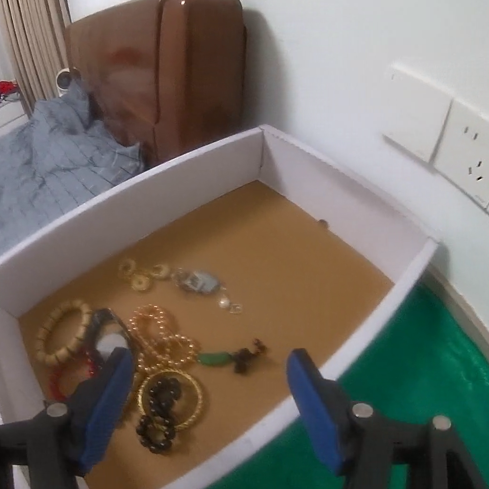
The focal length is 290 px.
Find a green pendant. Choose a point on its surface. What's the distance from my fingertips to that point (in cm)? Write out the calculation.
Where the fingertips would meet: pixel (212, 353), depth ≈ 12.9 cm
Green pendant: pixel (207, 357), depth ≈ 30.0 cm
Ahead = object depth - fingertip depth = 30.0 - 12.9 = 17.1 cm
Right of the fingertips ≈ -0.4 cm
Down from the fingertips ≈ 5.3 cm
Distance = √(ahead² + right² + down²) = √(17.1² + (-0.4)² + 5.3²) = 17.9 cm
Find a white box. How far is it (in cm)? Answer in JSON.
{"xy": [362, 217], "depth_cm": 34.2}
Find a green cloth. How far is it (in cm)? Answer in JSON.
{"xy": [422, 368], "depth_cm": 27.0}
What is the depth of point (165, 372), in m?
0.291
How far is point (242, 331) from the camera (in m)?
0.321
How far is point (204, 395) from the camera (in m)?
0.280
